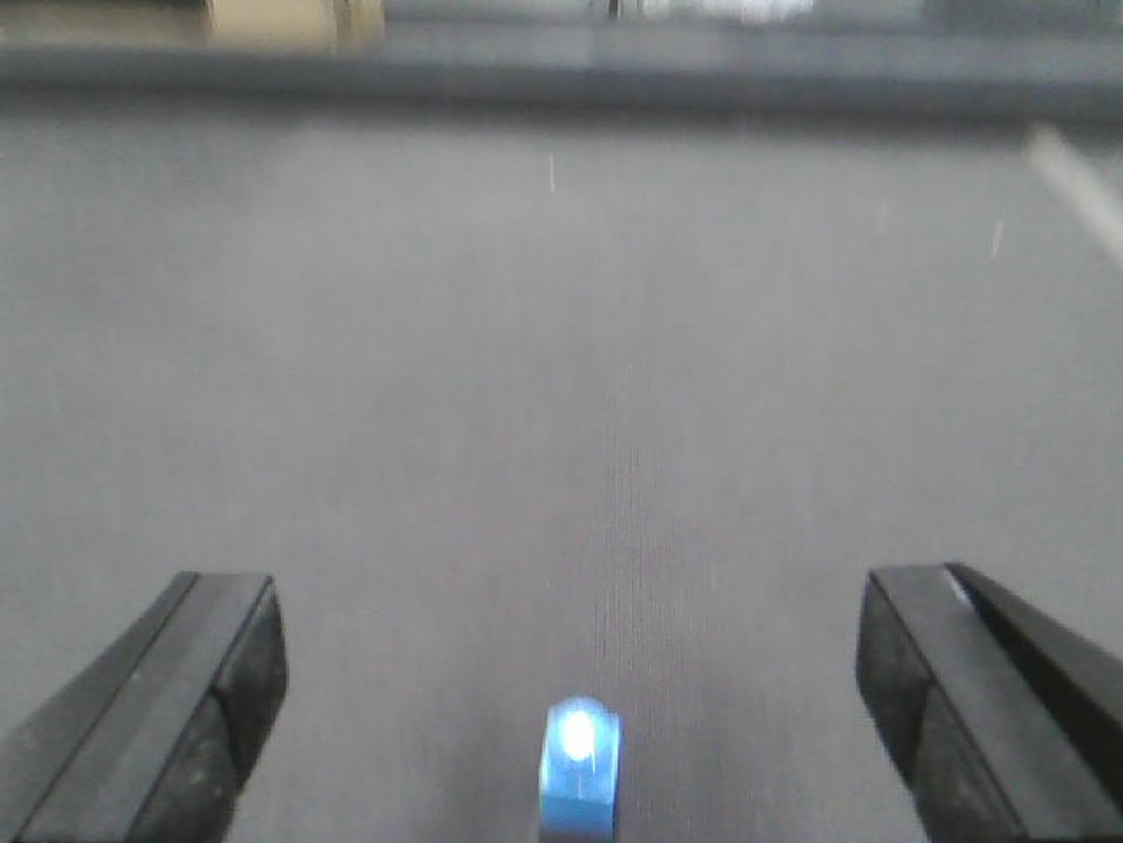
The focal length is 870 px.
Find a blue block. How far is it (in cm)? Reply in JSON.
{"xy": [579, 773], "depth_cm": 32.8}
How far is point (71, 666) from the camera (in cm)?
43.2
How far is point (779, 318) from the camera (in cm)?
65.2
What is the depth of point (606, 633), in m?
0.449
